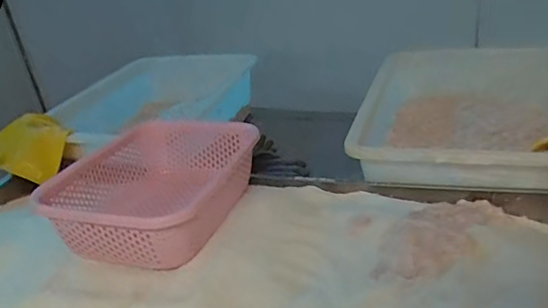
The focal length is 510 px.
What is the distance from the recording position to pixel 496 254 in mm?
639

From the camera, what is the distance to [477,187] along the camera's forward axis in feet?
2.584

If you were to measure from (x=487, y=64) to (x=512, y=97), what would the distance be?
14.4cm

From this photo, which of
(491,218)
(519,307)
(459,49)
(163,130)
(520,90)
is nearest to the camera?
(519,307)

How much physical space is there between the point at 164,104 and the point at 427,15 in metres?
0.818

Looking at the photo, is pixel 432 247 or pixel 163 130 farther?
pixel 163 130

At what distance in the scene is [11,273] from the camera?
75.1 centimetres

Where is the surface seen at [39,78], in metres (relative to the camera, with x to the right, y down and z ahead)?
(-1.166, -0.378, 2.518)

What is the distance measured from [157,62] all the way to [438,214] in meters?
0.992

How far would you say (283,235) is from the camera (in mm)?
720

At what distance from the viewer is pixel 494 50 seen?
1.133 m

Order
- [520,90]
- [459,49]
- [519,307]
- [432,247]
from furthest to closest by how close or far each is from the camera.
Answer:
[520,90] > [459,49] > [432,247] > [519,307]

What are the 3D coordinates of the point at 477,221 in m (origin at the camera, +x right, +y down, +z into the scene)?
(0.282, 0.093, 0.700)

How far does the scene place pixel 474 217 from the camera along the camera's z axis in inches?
27.76

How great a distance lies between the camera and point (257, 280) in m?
0.627

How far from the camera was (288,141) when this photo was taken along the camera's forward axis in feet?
3.906

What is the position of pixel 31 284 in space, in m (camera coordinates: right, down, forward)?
(-0.330, 0.179, 0.690)

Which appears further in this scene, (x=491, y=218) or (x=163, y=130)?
(x=163, y=130)

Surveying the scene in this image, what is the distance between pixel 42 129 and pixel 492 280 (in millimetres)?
912

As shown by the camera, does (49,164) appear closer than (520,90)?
Yes

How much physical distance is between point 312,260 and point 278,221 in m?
0.105

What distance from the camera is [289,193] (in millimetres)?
865

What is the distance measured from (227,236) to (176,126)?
0.924 ft
